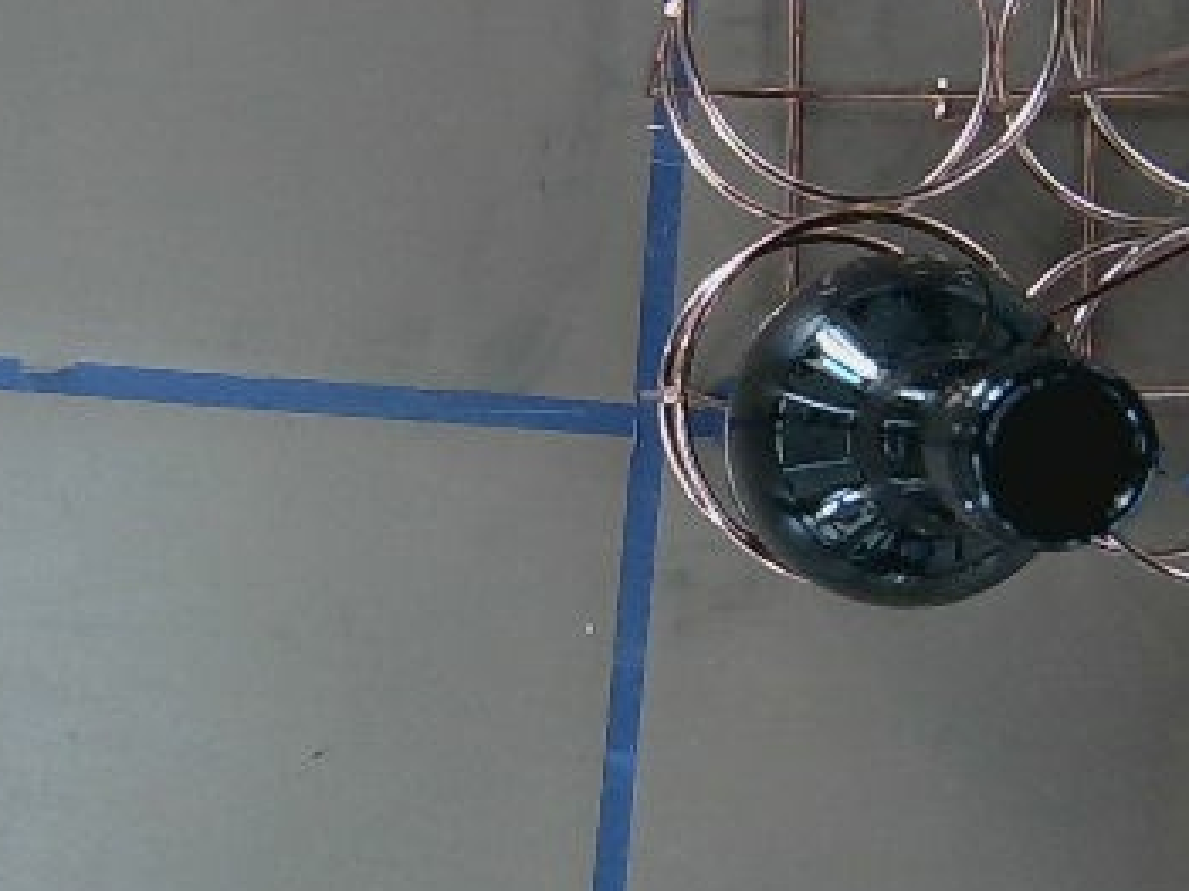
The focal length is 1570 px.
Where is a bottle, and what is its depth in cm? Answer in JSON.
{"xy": [926, 438], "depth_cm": 25.2}
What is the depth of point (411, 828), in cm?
48.1
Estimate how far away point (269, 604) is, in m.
0.476
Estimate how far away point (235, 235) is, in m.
0.468
